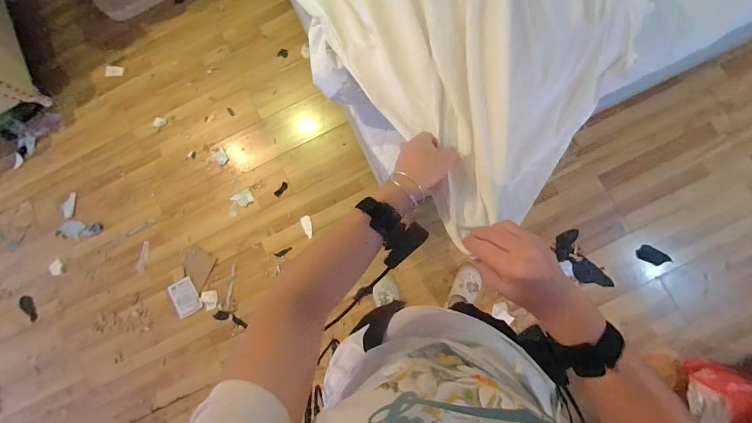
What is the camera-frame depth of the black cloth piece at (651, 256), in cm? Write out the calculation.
Edges: (640, 246), (671, 262)
True size across the view ≈ 15.1 cm
Size in pixels = √((671 − 640)² + (262 − 246)²) = 35 px
Focal length ≈ 330 px
Distance from the camera = focal length × true size / size in pixels = 330 × 15.1 / 35 = 142.4 cm
